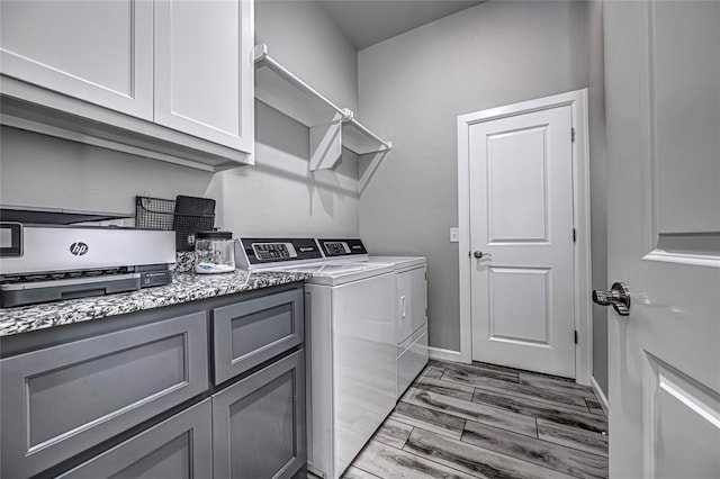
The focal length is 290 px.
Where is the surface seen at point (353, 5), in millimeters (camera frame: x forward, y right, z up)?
(2414, -51, 1920)

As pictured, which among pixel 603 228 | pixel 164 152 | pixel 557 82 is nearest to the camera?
pixel 164 152

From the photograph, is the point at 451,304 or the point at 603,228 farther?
the point at 451,304

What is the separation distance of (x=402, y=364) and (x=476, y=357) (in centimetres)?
88

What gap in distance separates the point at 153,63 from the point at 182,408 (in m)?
1.09

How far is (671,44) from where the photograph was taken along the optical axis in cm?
48

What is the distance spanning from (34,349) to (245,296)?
1.65 ft

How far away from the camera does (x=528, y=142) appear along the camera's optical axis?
7.50 feet

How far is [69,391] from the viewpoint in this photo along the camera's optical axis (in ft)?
1.96

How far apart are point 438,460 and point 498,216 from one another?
1.75 m

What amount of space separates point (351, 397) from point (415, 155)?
82.5 inches

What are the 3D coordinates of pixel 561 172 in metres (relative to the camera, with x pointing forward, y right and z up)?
(2.17, 1.49, 0.49)

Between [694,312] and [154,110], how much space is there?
1416 mm

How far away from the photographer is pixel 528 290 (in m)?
2.29

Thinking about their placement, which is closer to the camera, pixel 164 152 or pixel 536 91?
pixel 164 152

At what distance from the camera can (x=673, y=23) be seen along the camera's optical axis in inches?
18.6

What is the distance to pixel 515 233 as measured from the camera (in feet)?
7.63

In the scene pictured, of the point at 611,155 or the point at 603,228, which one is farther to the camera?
the point at 603,228

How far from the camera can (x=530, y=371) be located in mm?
2285

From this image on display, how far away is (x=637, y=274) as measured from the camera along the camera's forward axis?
59 centimetres

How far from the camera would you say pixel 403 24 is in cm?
263

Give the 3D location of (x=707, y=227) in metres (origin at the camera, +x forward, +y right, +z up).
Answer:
(0.41, 0.49, 0.02)

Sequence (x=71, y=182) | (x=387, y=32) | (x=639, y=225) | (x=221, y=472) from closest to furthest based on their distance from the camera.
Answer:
(x=639, y=225), (x=221, y=472), (x=71, y=182), (x=387, y=32)
